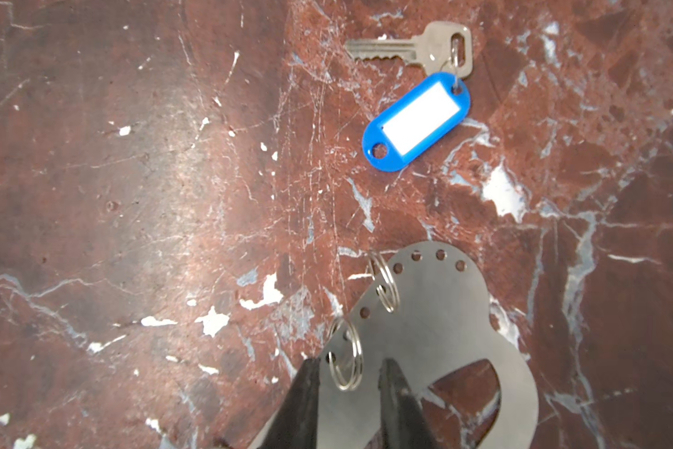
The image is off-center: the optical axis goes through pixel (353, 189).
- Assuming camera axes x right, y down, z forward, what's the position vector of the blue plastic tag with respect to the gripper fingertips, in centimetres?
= (3.6, -8.4, 3.1)
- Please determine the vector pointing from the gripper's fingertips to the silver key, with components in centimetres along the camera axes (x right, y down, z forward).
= (3.8, -10.9, 3.5)
